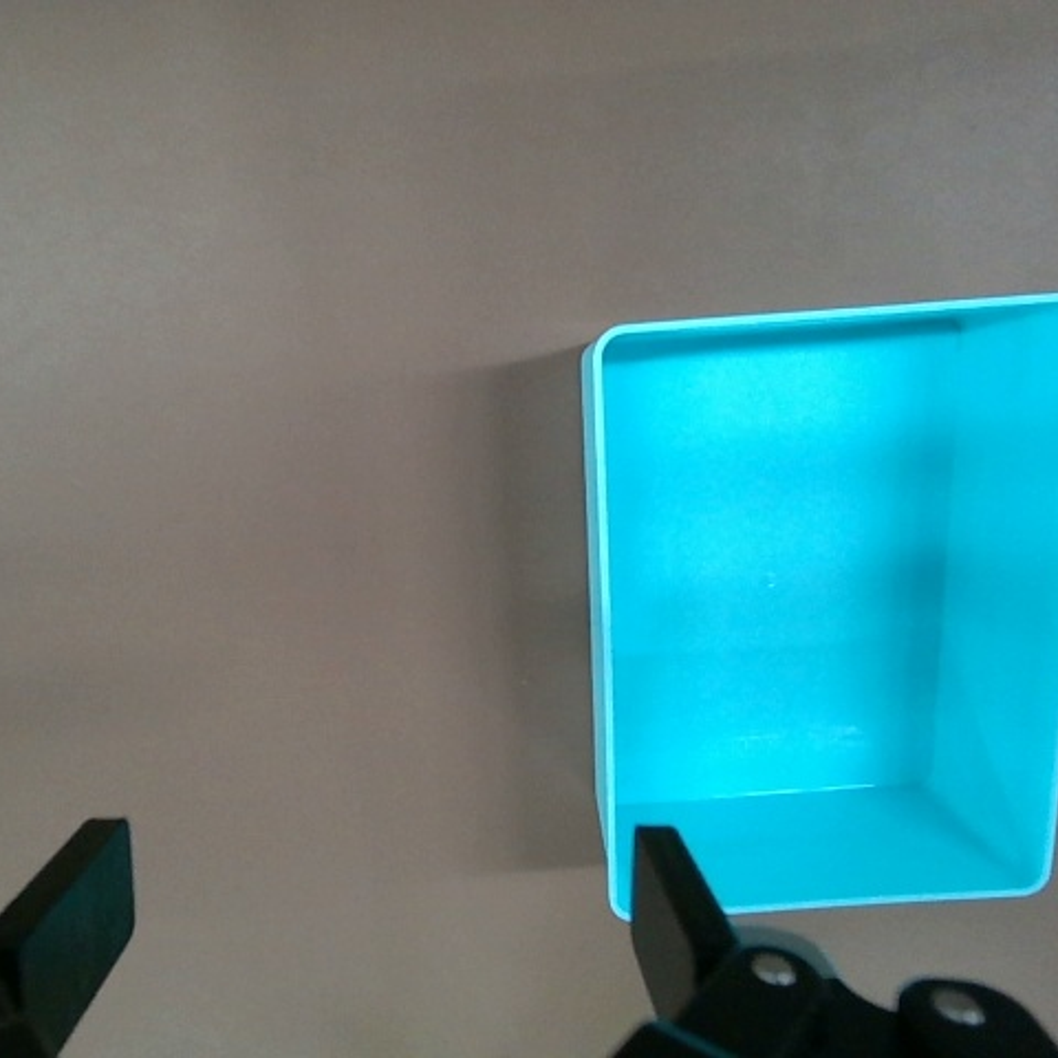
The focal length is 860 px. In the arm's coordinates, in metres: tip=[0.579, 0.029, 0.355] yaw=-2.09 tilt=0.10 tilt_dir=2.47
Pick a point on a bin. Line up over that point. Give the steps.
Bin: at (602, 598)
Going straight down, the gripper lands at: (430, 506)
Offset right in the picture ≈ 0.089 m
Offset up in the picture ≈ -0.033 m
Picture right, in the arm's axes = (cos(yaw), sin(yaw)) = (cos(-2.09), sin(-2.09)) = (-0.496, -0.868)
Picture up, in the arm's axes = (-sin(yaw), cos(yaw)) = (0.868, -0.496)
Move = offset right × picture right + offset up × picture up = 0.089 × (-0.496, -0.868) + (-0.033) × (0.868, -0.496) = (-0.073, -0.061) m
New position = tip + move = (0.579, 0.029) + (-0.073, -0.061) = (0.506, -0.032) m
Distance to move = √((-0.073)² + (-0.061)²) = 0.095 m
Lined up before the move (within 0.02 m)? 0.095 ≥ 0.02, so no
